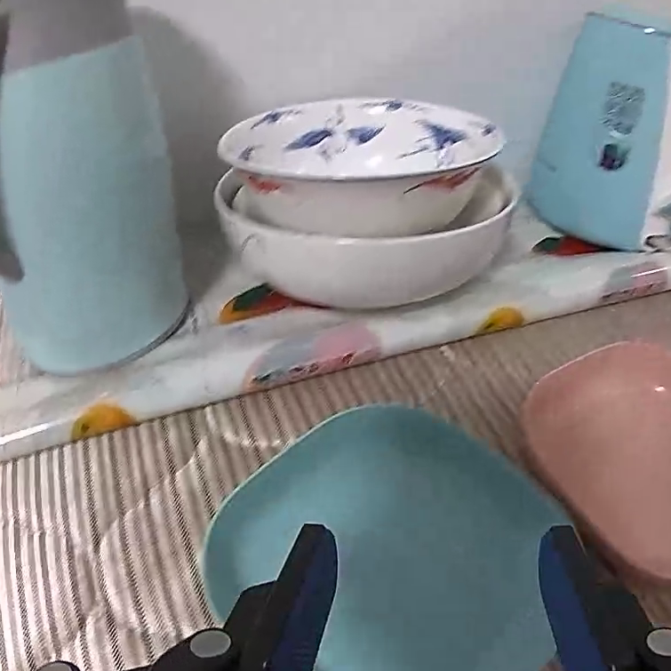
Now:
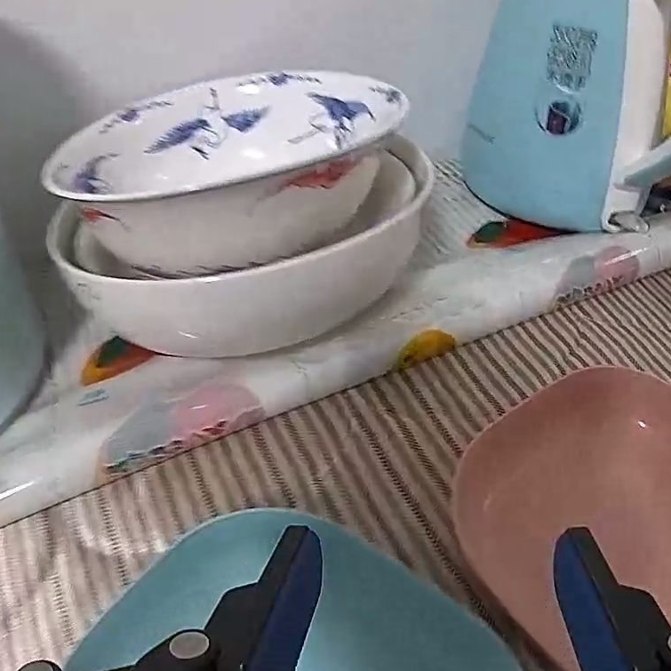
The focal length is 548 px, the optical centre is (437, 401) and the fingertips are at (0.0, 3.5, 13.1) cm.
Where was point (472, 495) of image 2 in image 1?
[533, 422]
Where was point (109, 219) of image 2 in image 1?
[270, 187]
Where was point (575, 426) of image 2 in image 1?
[613, 386]
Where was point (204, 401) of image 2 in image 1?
[337, 337]
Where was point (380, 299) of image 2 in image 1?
[469, 282]
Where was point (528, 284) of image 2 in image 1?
[580, 284]
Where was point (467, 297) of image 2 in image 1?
[535, 287]
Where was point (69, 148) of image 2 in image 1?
[231, 136]
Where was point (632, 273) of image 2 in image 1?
[661, 284]
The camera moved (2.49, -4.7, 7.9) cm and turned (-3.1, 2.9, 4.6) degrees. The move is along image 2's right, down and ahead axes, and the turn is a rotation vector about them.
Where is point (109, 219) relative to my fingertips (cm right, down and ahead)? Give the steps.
Same point in image 1: (270, 187)
Lens distortion: too large to triangulate
Depth by eye ≈ 17.6 cm
Right of the camera ≈ -12.7 cm
Down from the camera ≈ -7.1 cm
Offset = (right, down, depth) − fingertips = (-12.7, -7.1, 17.6) − (0.0, 3.5, 13.1) = (-12.7, -10.6, 4.5) cm
Would closing now pinch that exact spot? no
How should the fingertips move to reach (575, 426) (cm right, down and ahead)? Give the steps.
Same point in image 1: (613, 386)
Lens distortion: small
Without the rotation = (613, 386) rotated by (3.1, -2.9, -4.6) degrees = (581, 344)
Shift in y = 344 − 426 = -82 px
Pixels from centre = 344 − 401 = -57 px
Depth = (focal length × move down − pixels from centre × move ahead) ÷ shift = (548 × (-4.7) − (-57) × 7.9) ÷ (-82) = (-2575.6 − (-450.3)) ÷ (-82) = -2125.3 ÷ (-82) = 25.9 cm
Right of the camera ≈ 6.7 cm
Down from the camera ≈ 1.2 cm
Offset = (right, down, depth) − fingertips = (6.7, 1.2, 25.9) − (0.0, 3.5, 13.1) = (6.7, -2.3, 12.8) cm
Would closing now pinch that exact spot? no
